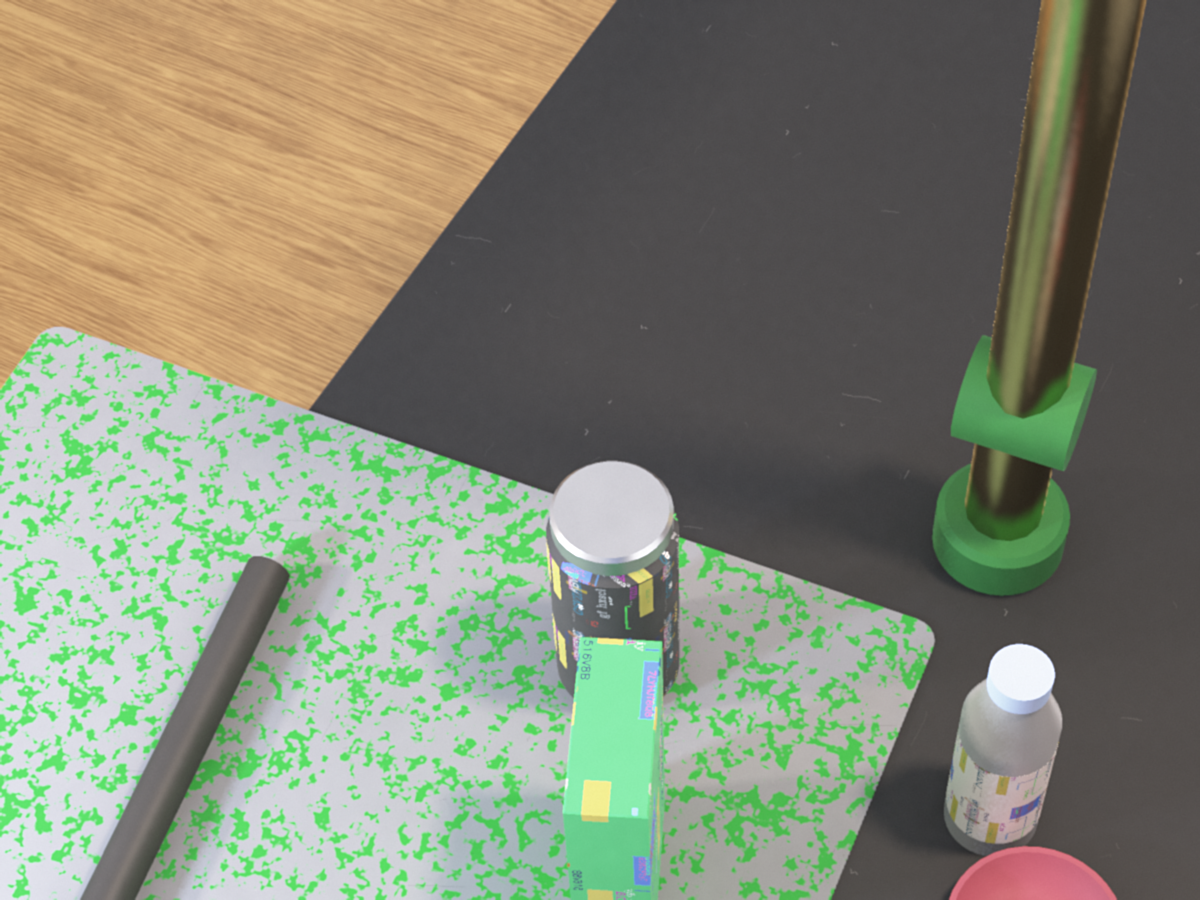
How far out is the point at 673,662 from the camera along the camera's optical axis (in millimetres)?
1293

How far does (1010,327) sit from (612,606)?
23.6 cm

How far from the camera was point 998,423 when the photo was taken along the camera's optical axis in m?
1.238

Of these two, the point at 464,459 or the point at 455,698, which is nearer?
the point at 455,698

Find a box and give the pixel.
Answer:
[616,772]

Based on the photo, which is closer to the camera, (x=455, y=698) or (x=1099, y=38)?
(x=1099, y=38)

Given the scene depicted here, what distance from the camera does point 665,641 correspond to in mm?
1263

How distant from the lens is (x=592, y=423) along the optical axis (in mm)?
1421

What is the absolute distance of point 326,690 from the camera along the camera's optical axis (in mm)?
1322

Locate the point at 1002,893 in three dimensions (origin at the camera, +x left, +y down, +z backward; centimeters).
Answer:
(-20.2, 22.3, -124.0)

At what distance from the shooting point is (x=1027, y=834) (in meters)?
1.250

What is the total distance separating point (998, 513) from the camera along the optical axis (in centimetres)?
130.6

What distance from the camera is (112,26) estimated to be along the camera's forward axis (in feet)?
9.012

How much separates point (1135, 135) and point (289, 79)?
1353 mm

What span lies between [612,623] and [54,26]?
5.691 feet

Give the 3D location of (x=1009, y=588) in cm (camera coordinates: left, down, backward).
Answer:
(-22.2, 7.5, -133.7)

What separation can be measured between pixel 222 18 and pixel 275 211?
29.5 centimetres

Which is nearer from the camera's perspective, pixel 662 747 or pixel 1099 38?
pixel 1099 38
